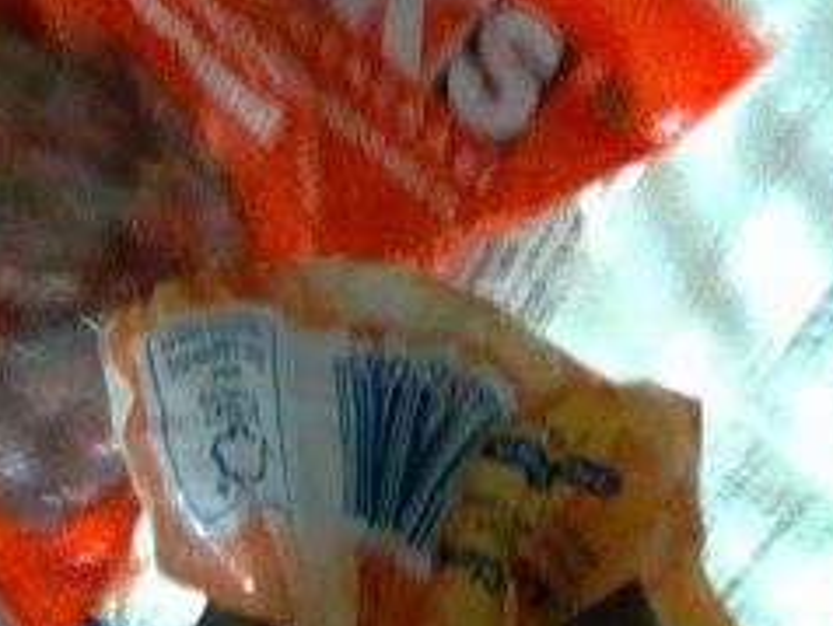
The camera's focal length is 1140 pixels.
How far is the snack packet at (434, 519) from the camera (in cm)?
8.4
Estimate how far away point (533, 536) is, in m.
0.079
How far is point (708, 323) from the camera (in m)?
0.167
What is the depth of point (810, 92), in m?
0.153
